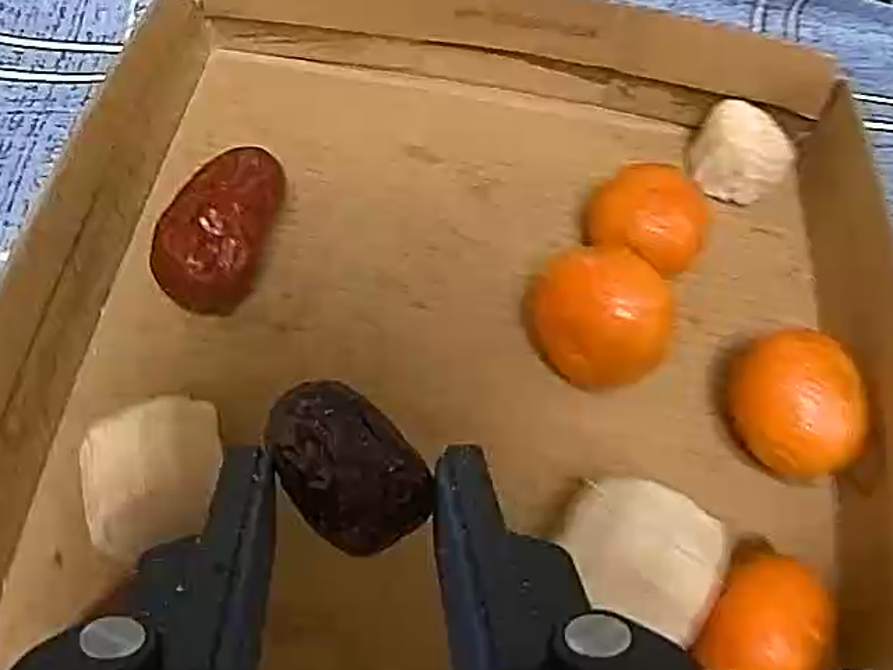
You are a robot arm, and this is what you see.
the dark date at pixel (350, 465) width, estimated (m): 0.018
the cardboard tray at pixel (472, 18) z distance from camera (m): 0.245
range the cardboard tray at pixel (472, 18) to the dark date at pixel (350, 465) (m): 0.165
